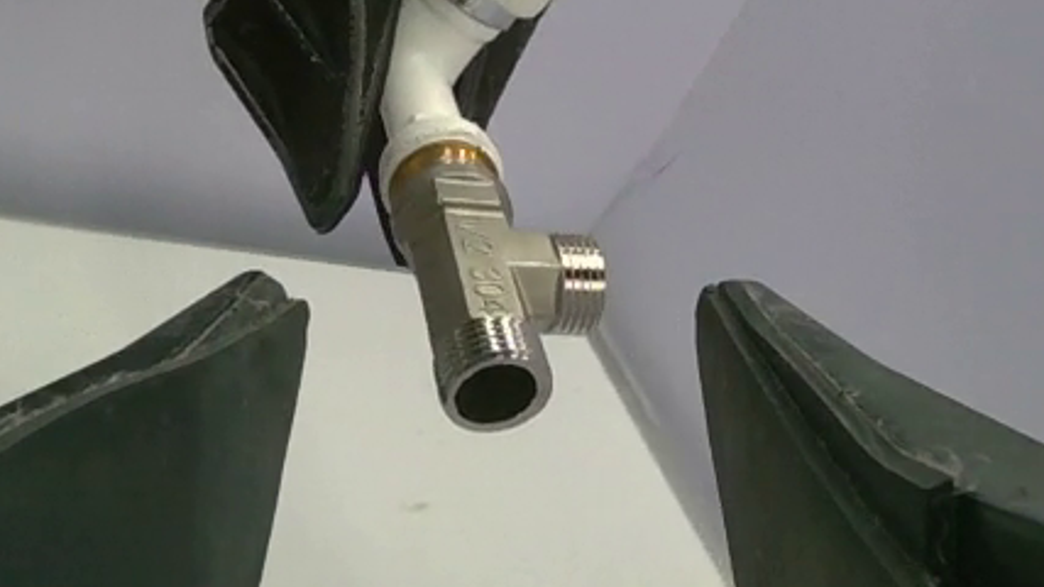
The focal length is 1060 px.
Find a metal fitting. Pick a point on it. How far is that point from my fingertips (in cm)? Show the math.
Where the fingertips would meet: pixel (497, 298), depth ≈ 14.9 cm
Metal fitting: pixel (512, 284), depth ≈ 19.0 cm
Forward = object depth − fingertip depth = 19.0 − 14.9 = 4.1 cm
Right of the fingertips ≈ 0.2 cm
Down from the fingertips ≈ 0.3 cm
Distance = √(forward² + right² + down²) = √(4.1² + 0.2² + 0.3²) = 4.1 cm
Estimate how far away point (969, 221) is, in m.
0.777
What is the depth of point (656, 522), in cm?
88.4
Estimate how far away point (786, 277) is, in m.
0.920
